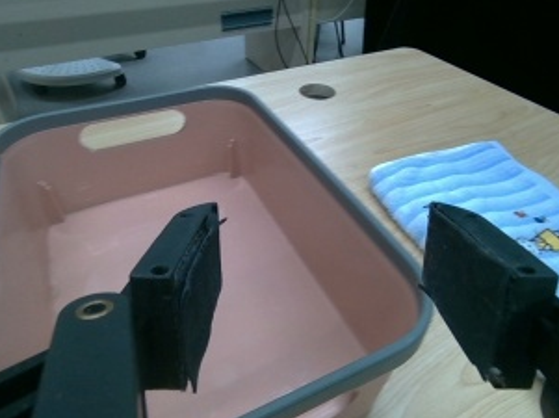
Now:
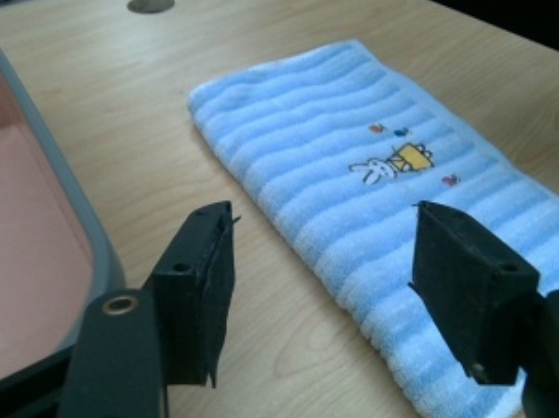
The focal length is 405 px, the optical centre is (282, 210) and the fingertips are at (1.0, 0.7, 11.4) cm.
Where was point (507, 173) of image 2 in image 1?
out of view
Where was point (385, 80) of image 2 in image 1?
[522, 176]
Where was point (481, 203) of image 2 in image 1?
out of view
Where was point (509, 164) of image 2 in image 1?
out of view
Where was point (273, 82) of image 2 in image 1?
[434, 168]
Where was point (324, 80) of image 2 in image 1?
[472, 171]
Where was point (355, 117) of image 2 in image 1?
[502, 203]
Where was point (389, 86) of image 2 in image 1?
[526, 181]
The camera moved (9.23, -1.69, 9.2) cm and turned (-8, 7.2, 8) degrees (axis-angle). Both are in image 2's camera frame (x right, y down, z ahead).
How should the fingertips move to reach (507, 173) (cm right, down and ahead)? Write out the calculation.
In image 1: out of view, so can't triangulate
Estimated depth ≈ 24.5 cm
Right of the camera ≈ 13.8 cm
Down from the camera ≈ -2.2 cm
Offset = (right, down, depth) − fingertips = (13.8, -2.2, 24.5) − (1.0, 0.7, 11.4) = (12.8, -2.9, 13.1) cm
Would the fingertips close on that exact spot? no
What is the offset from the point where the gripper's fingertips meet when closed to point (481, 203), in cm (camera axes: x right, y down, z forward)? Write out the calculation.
In image 1: out of view, so can't triangulate
Estimated depth ≈ 23.1 cm
Right of the camera = (x − centre x) × depth / focal length = (481 − 282) × 23.1 / 405 = 11.4 cm
Down from the camera = (y − centre y) × depth / focal length = (203 − 210) × 23.1 / 405 = -0.4 cm
Offset = (right, down, depth) − fingertips = (11.4, -0.4, 23.1) − (1.0, 0.7, 11.4) = (10.4, -1.1, 11.7) cm
Would the fingertips close on that exact spot? no
